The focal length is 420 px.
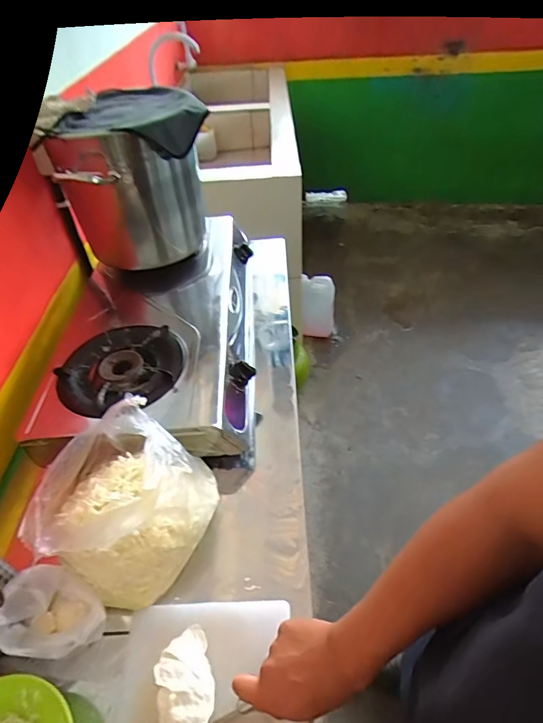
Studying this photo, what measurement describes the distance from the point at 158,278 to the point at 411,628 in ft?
2.807

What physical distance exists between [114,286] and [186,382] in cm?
38.7

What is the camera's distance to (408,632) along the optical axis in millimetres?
391

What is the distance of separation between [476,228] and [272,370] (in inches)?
87.26

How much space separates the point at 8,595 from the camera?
50.2 cm

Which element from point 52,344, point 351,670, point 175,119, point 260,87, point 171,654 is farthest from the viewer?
point 260,87

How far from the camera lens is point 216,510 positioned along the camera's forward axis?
0.673 meters

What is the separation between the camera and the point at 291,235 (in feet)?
4.972

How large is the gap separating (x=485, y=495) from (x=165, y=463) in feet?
1.260

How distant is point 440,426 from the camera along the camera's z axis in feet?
5.367

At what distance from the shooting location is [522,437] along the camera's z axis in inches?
61.77

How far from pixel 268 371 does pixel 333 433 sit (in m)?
0.832

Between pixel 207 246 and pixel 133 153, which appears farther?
pixel 207 246

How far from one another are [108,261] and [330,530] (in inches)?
41.88

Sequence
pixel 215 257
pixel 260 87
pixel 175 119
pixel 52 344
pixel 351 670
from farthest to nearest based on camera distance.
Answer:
pixel 260 87 > pixel 215 257 > pixel 52 344 > pixel 175 119 > pixel 351 670

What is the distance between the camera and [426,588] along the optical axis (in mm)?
379

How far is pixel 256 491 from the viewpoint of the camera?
0.690m

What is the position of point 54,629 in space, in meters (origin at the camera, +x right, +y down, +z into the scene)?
(-0.275, 0.340, 0.536)

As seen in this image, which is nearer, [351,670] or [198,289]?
[351,670]

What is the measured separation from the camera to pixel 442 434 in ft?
5.287

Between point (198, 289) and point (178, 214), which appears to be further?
point (198, 289)

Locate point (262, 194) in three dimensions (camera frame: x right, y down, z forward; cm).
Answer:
(-2.8, -54.1, 136.3)

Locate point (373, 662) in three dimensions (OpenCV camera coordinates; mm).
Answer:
(98, 291, 408)
